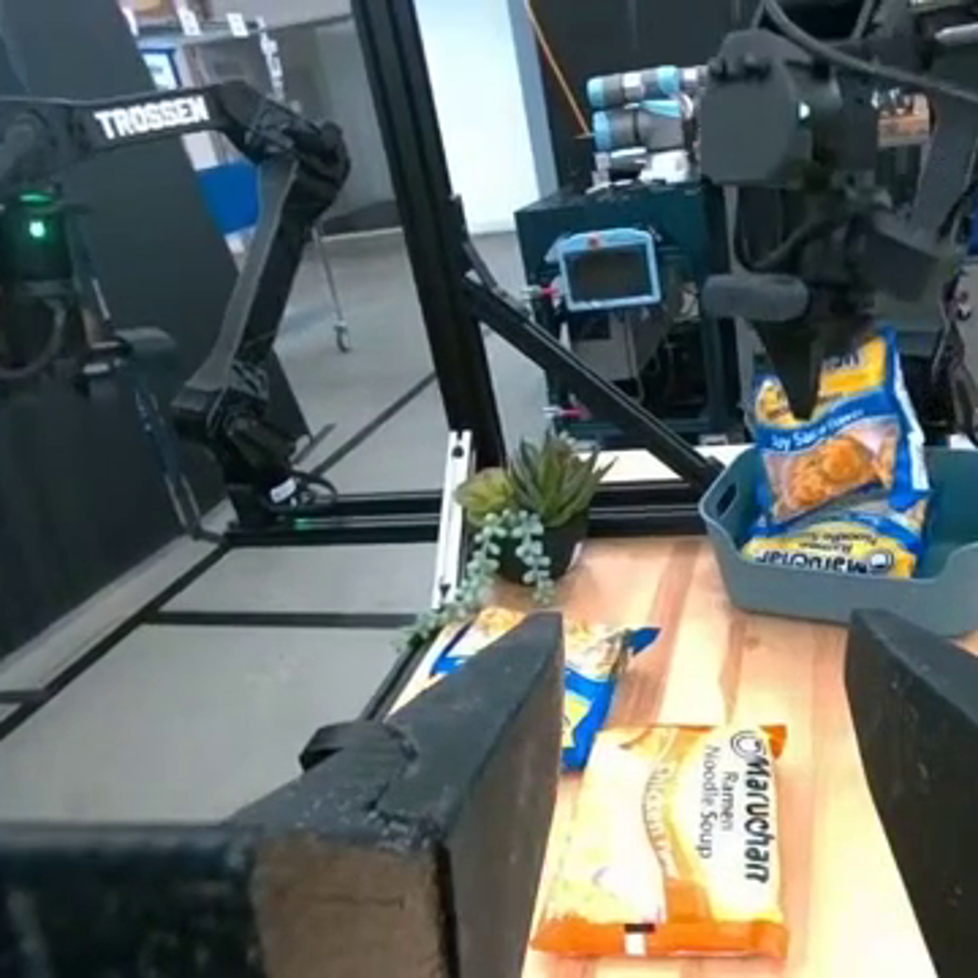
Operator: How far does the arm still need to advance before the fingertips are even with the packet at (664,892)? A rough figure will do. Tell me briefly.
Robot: Looking down the gripper's axis, the fingertips are behind the packet at (664,892) by 21cm.
